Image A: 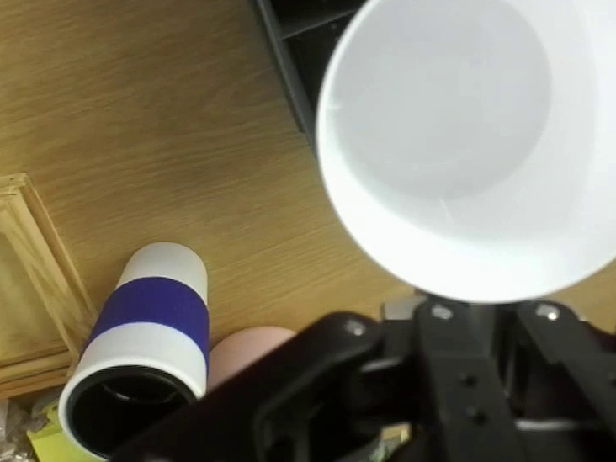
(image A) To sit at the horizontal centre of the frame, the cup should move right.
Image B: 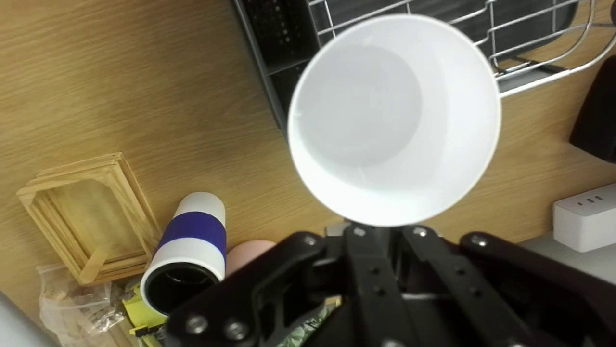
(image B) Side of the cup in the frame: left.
